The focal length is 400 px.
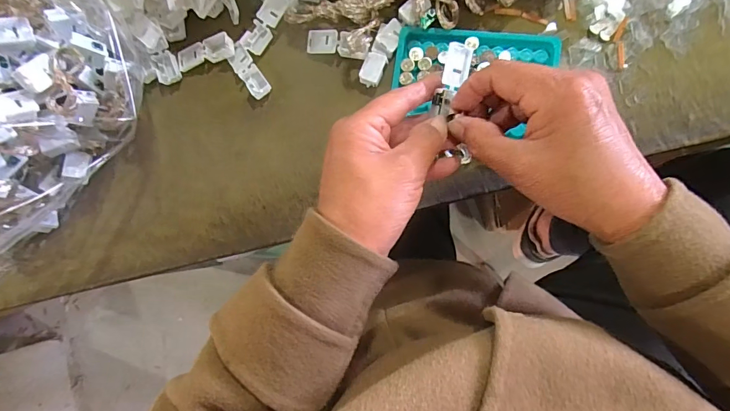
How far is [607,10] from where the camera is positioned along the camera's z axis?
32.2 centimetres

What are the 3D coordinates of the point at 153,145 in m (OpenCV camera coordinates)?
(-0.191, -0.054, 0.364)

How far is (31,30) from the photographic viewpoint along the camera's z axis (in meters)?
0.301

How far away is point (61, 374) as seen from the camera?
105.0 centimetres

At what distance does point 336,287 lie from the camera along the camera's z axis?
22.4 cm

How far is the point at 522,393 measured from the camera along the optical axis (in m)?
0.194

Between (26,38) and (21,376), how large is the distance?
3.274 ft

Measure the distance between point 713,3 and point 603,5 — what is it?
0.080 metres

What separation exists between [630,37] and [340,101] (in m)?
0.237

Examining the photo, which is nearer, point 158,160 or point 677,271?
point 677,271

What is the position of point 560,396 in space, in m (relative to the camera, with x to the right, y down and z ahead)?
(0.096, 0.094, 0.198)

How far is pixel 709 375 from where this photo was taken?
0.228m

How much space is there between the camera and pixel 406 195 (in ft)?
0.776

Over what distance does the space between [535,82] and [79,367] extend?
1348mm

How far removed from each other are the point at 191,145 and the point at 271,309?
0.206 metres

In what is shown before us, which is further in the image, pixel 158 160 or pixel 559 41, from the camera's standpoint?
pixel 158 160

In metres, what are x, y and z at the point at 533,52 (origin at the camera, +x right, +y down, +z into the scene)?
(0.137, -0.124, 0.327)

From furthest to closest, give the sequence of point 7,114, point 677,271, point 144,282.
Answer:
point 144,282 > point 7,114 > point 677,271

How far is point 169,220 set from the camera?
0.357m

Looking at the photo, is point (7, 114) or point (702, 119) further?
point (702, 119)

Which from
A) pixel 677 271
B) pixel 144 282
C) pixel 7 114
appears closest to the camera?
pixel 677 271

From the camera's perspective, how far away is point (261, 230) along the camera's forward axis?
350 millimetres

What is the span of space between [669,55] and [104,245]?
0.500 meters
